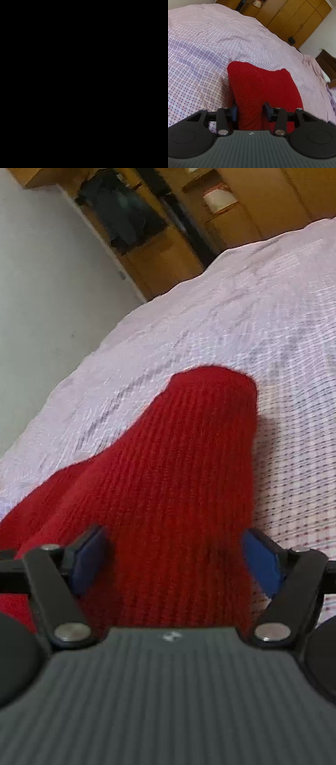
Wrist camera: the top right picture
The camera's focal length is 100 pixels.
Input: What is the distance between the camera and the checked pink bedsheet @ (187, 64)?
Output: The camera is 0.189 meters from the checked pink bedsheet @ (187, 64).
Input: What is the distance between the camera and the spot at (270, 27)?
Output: The camera is 2.265 meters from the spot at (270, 27).
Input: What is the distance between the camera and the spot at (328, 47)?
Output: The camera is 1.630 meters from the spot at (328, 47).
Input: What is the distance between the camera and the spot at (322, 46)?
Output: The camera is 1.788 meters from the spot at (322, 46).
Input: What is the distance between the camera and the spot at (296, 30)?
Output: The camera is 2.211 meters from the spot at (296, 30).
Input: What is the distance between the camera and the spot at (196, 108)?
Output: The camera is 0.151 meters from the spot at (196, 108).
